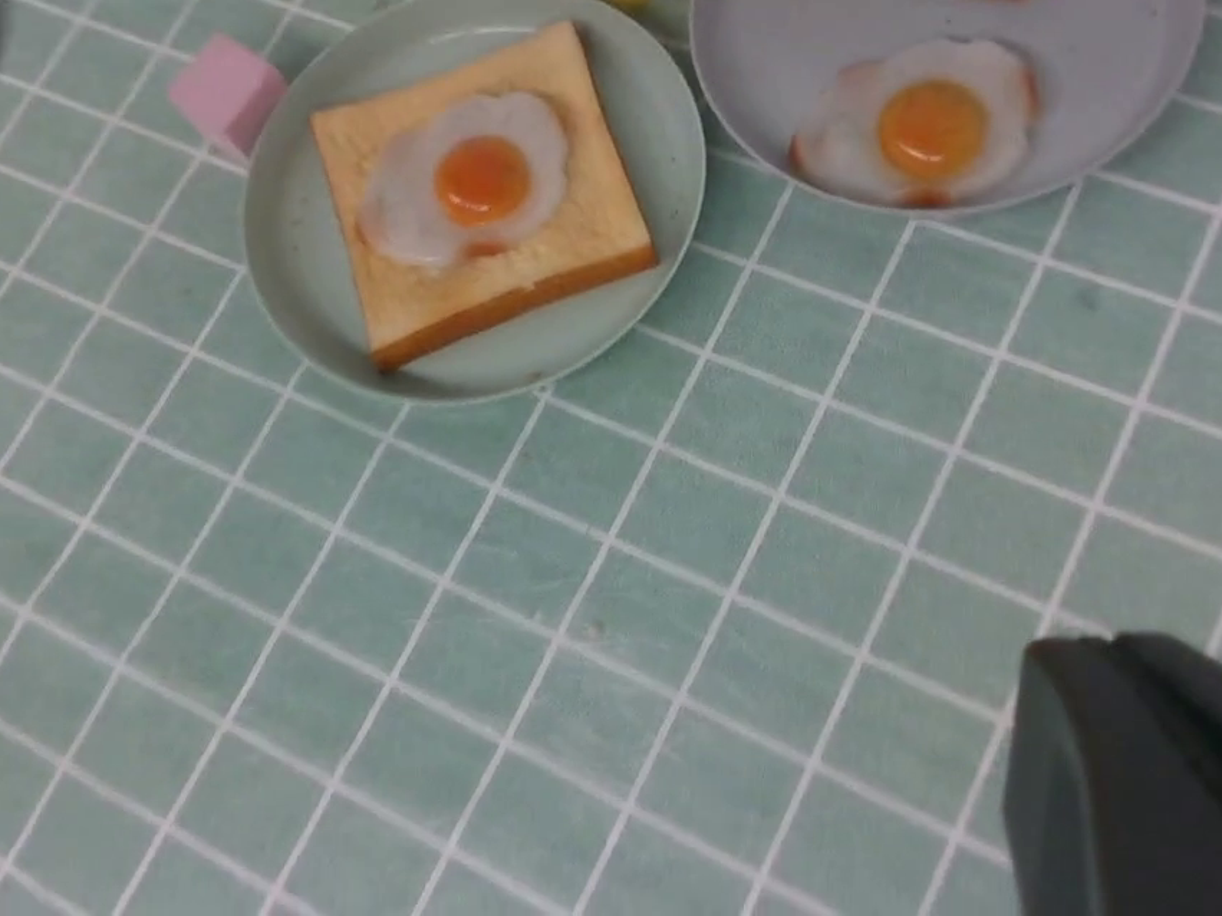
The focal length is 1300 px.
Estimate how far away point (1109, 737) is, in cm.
9.4
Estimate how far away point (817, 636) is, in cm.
44.1
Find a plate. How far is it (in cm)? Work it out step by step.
Location: (441, 30)
Opposite edges: (250, 272), (698, 114)
Apparent size = sqrt((698 - 250)^2 + (272 - 114)^2) = 475 px
Real size: about 18.8 cm
Depth = focal length * real size / apparent size = 1300 * 18.8 / 475 = 51.5 cm
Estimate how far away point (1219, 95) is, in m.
0.48
